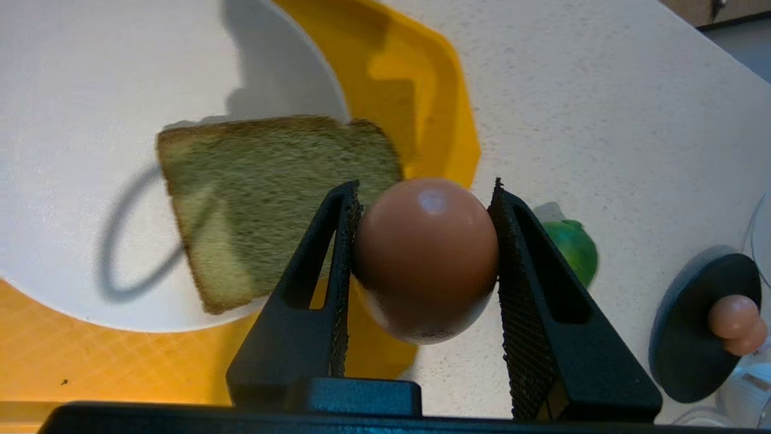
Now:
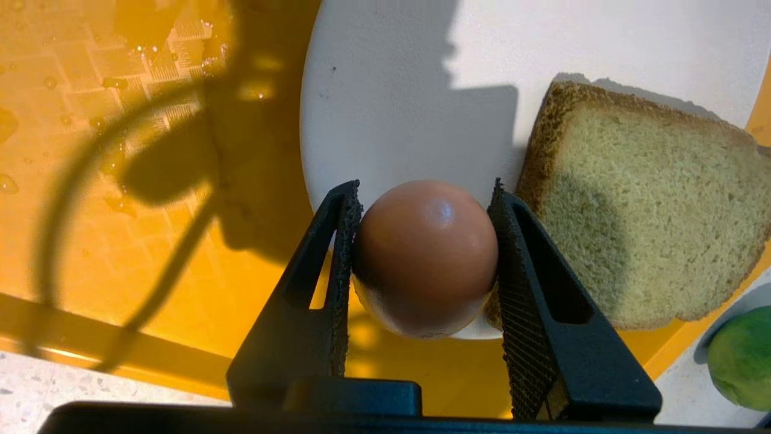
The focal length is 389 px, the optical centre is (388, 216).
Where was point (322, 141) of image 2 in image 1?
out of view
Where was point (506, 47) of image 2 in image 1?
[105, 125]
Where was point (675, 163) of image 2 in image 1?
[273, 154]
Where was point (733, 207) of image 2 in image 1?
[353, 167]
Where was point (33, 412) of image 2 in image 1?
out of view
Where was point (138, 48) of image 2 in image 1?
out of view
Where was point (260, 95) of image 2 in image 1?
out of view
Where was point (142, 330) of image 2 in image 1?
out of view
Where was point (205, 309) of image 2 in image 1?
out of view
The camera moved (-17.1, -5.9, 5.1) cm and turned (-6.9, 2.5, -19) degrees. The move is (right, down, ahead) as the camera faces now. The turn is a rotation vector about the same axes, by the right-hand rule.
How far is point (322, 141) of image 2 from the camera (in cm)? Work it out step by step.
In image 1: out of view, so can't triangulate
Depth by eye ~ 12.2 cm
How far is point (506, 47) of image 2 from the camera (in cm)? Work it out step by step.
In image 1: (105, 125)
Lens distortion: small
Corrected for the turn = (105, 125) rotated by (6.9, -2.5, 19) degrees = (120, -29)
Parallax in x = 120 - 506 = -386 px
Pixels from centre = 120 - 388 = -268 px
Depth = (focal length * move right - pixels from centre * move ahead) / parallax = (389 * (-17.1) - (-268) * 5.1) / (-386) = (-6651.9 - (-1366.8)) / (-386) = -5285.1 / (-386) = 13.7 cm
